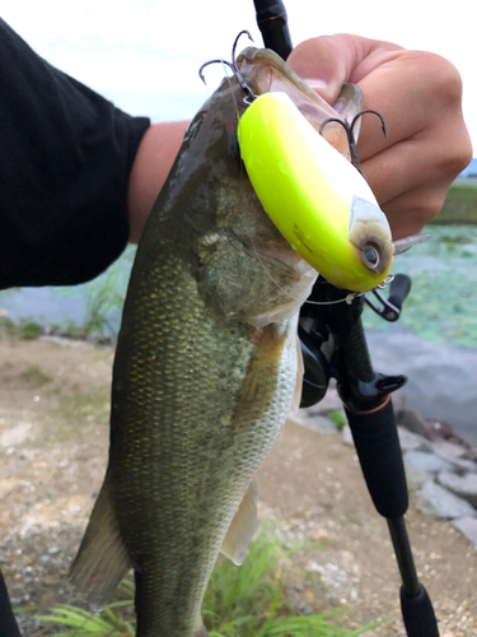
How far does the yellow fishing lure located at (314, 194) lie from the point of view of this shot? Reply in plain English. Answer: From the lens, the yellow fishing lure located at (314, 194) is about 24.3 centimeters away.
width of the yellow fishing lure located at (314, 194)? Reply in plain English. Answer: For the yellow fishing lure located at (314, 194), the width is 3.1 centimeters.
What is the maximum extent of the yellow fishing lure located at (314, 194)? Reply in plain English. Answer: The actual length of the yellow fishing lure located at (314, 194) is close to 7.0 centimeters.
